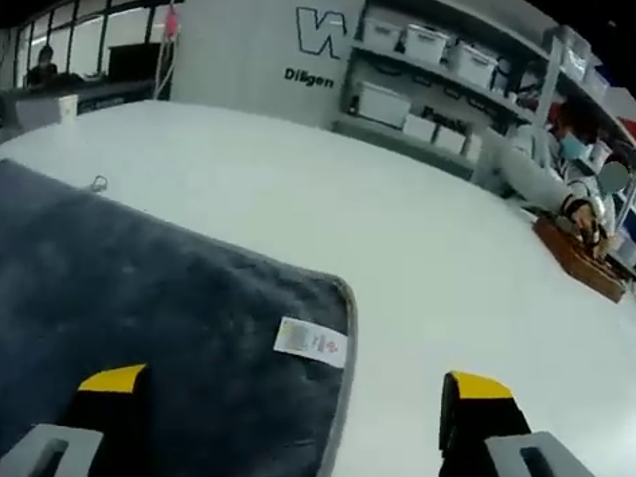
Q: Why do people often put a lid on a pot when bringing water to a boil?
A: A lid traps heat and steam, so the water boils sooner and less energy is wasted.
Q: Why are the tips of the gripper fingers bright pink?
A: They aren't pink; they're yellow.
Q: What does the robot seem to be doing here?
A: It seems to be getting ready to handle a dark piece of fabric laid on a table.
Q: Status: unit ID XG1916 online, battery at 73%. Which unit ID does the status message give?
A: XG1916
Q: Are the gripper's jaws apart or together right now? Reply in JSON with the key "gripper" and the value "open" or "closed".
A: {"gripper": "open"}
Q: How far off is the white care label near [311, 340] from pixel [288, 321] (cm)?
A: I'd say 2.3cm.
